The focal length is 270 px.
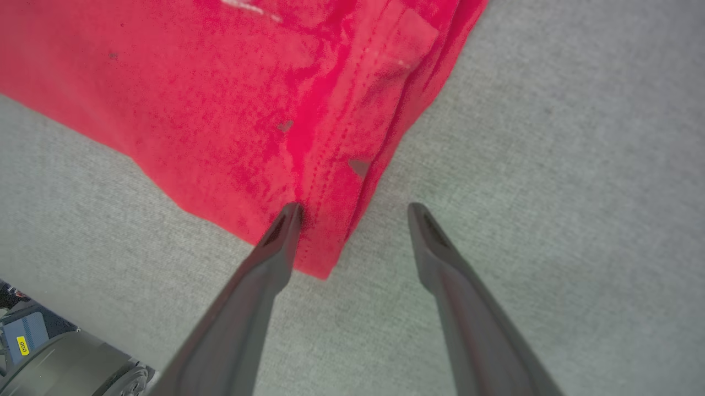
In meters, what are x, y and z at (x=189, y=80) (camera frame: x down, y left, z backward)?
(-0.048, 0.066, -0.109)

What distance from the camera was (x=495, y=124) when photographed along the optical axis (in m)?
0.106

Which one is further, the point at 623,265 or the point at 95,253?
the point at 95,253

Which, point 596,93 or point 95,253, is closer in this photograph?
point 596,93

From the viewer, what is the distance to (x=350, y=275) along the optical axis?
121mm

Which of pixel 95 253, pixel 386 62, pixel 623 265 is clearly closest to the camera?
pixel 386 62

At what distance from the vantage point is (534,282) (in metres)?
0.117

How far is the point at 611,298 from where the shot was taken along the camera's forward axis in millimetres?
117

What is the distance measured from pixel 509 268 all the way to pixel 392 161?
70 mm

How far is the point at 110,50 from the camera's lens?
0.351 feet

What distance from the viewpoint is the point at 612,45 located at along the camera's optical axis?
10.0cm

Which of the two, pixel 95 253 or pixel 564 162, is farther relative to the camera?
pixel 95 253

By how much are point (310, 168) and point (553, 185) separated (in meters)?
0.100

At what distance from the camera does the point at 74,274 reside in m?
0.142

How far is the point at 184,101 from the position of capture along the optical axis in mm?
111

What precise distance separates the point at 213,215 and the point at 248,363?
75 millimetres

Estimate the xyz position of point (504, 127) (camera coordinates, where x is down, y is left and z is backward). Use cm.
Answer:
(-2.7, -6.1, -10.6)

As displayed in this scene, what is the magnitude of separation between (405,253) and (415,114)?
5.9 cm

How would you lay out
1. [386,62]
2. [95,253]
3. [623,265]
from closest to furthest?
[386,62]
[623,265]
[95,253]

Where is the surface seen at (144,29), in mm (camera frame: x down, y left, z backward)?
(-67, 83, -105)

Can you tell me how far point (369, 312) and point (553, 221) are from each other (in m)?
0.090

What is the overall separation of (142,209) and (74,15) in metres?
0.086

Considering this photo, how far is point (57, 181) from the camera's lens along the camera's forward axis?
127 mm
